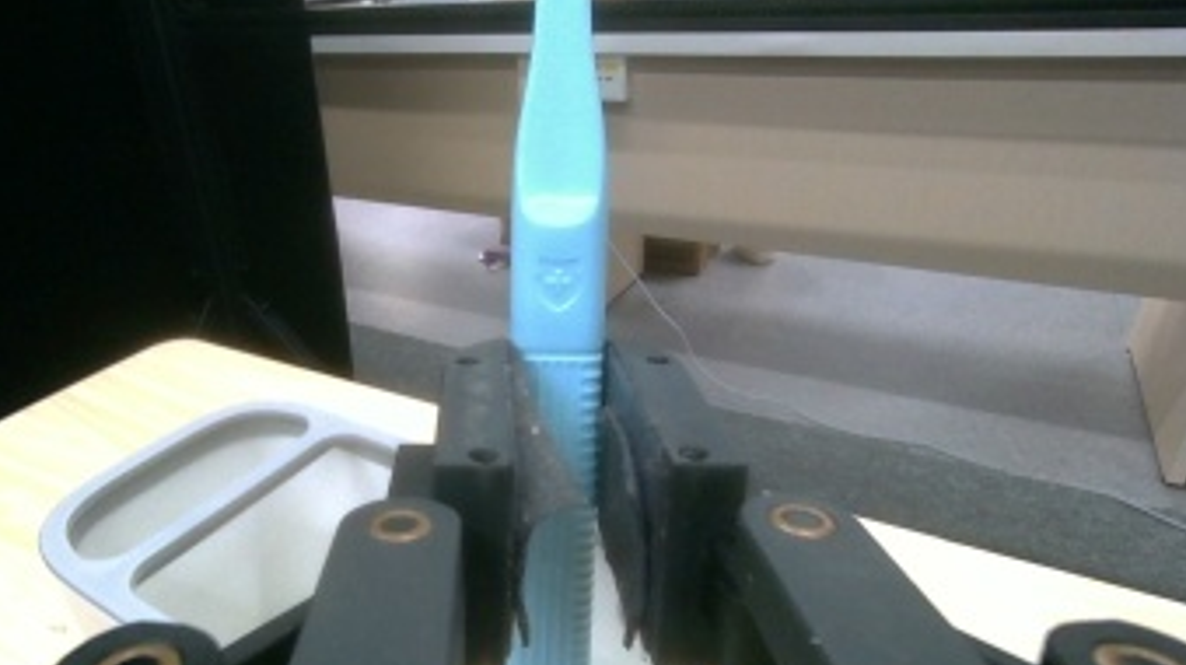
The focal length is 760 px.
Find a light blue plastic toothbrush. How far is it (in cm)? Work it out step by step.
Location: (561, 225)
Endpoints: (518, 353), (598, 353)
Span in the image = 598 − 518 = 80 px
True span ≈ 1.0 cm
Distance = focal length × true span ÷ span in the image = 760 × 1.0 ÷ 80 = 9.5 cm
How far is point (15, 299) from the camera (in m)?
1.096
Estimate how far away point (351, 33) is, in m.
1.236
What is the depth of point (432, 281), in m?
2.329
